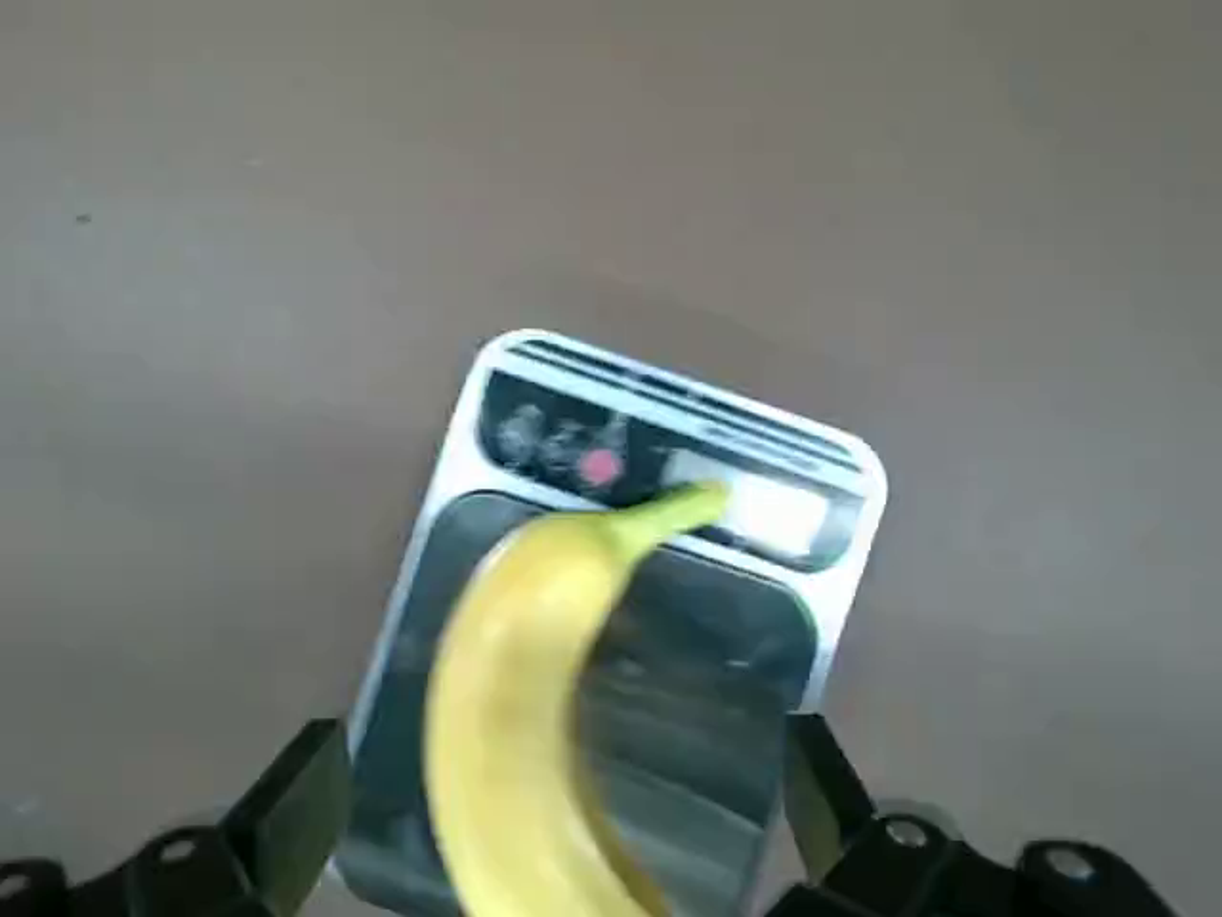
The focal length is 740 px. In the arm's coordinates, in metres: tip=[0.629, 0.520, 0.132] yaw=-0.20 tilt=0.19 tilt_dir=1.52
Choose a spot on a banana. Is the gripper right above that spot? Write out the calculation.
Banana: pixel (527, 845)
Spot straight below the gripper: (598, 641)
Offset right in the picture: about -0.017 m
Offset up in the picture: about -0.047 m
Picture right, in the arm's axes = (cos(yaw), sin(yaw)) = (cos(-0.20), sin(-0.20)) = (0.980, -0.199)
Picture up, in the arm's axes = (-sin(yaw), cos(yaw)) = (0.199, 0.980)
Move = offset right * picture right + offset up * picture up = -0.017 * (0.980, -0.199) + (-0.047) * (0.199, 0.980) = (-0.026, -0.043) m
Target = tip + move = (0.629, 0.520) + (-0.026, -0.043) = (0.603, 0.477) m
Length of the move = sqrt((-0.026)^2 + (-0.043)^2) = 0.050 m
Lined up (within 0.02 m)? 0.050 >= 0.02, so no
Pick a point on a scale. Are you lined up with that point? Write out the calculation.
Scale: pixel (718, 640)
Spot straight below the gripper: (598, 641)
Offset right in the picture: about 0.041 m
Offset up in the picture: about -0.001 m
Picture right, in the arm's axes = (cos(yaw), sin(yaw)) = (cos(-0.20), sin(-0.20)) = (0.980, -0.199)
Picture up, in the arm's axes = (-sin(yaw), cos(yaw)) = (0.199, 0.980)
Move = offset right * picture right + offset up * picture up = 0.041 * (0.980, -0.199) + (-0.001) * (0.199, 0.980) = (0.040, -0.009) m
Target = tip + move = (0.629, 0.520) + (0.040, -0.009) = (0.669, 0.511) m
Length of the move = sqrt(0.040^2 + (-0.009)^2) = 0.041 m
Lined up (within 0.02 m)? 0.041 >= 0.02, so no
